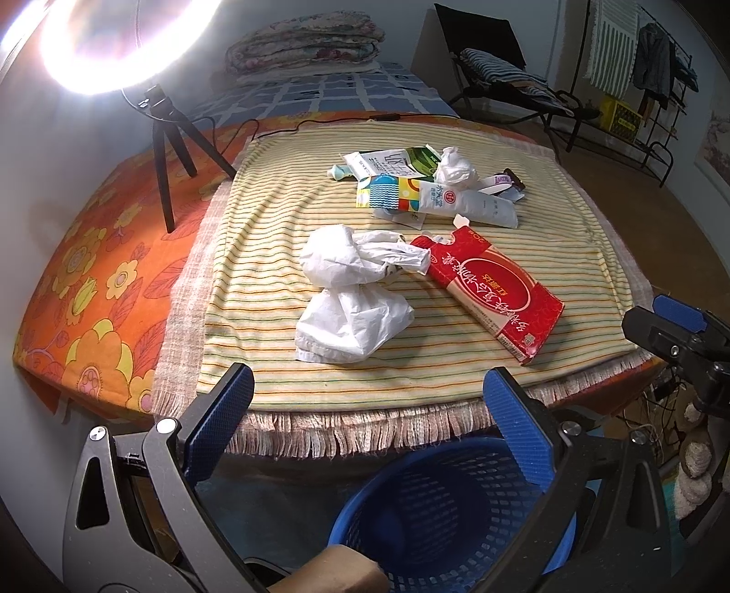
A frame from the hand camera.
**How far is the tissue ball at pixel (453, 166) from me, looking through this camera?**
Roughly 11.0 inches

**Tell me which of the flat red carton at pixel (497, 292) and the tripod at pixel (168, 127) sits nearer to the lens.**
The flat red carton

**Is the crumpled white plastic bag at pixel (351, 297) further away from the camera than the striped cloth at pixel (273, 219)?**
Nope

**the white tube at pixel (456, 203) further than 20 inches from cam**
Nope

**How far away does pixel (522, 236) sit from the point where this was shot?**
Roughly 12.1 inches

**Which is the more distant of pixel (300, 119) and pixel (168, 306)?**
Pixel (300, 119)

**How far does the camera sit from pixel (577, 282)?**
Roughly 10.6 inches

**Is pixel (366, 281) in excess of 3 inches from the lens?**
Yep

